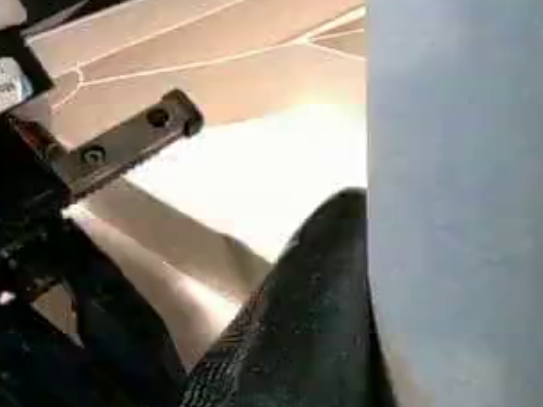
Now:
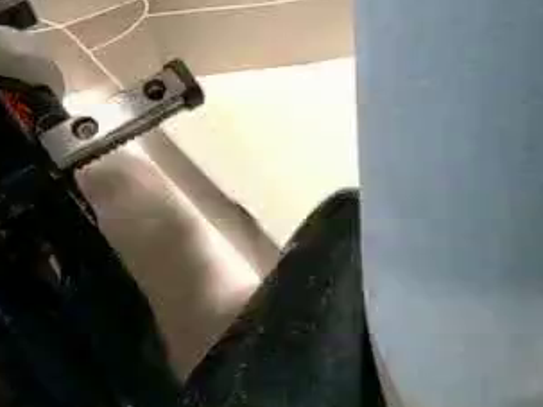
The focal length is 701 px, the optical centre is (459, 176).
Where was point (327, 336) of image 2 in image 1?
on the gripper
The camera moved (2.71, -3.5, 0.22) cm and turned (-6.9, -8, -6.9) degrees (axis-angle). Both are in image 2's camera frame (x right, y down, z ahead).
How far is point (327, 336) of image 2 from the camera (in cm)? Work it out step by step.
In image 1: it moves with the camera, so can't triangulate
Estimated depth: about 6.2 cm
